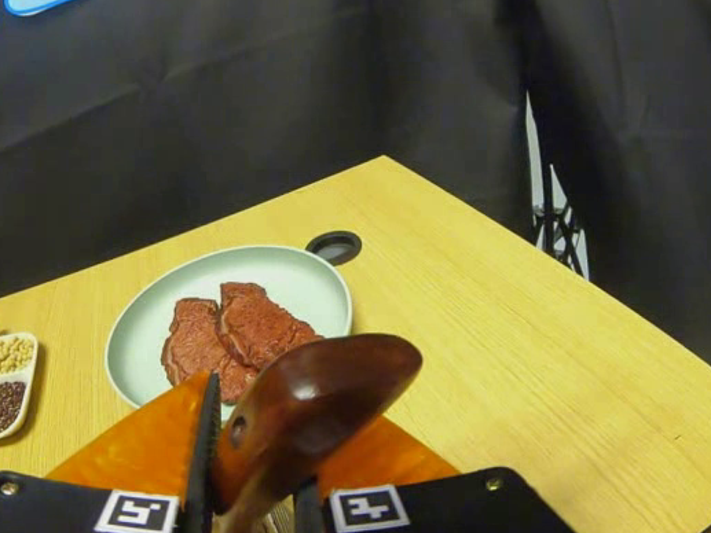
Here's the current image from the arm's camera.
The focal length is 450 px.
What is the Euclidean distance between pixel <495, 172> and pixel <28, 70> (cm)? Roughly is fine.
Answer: about 71 centimetres
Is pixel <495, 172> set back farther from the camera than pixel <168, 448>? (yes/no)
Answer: yes
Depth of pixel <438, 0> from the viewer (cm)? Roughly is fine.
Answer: about 54 centimetres
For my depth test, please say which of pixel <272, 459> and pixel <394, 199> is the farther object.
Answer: pixel <394, 199>
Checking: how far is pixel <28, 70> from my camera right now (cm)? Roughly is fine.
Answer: about 39 centimetres
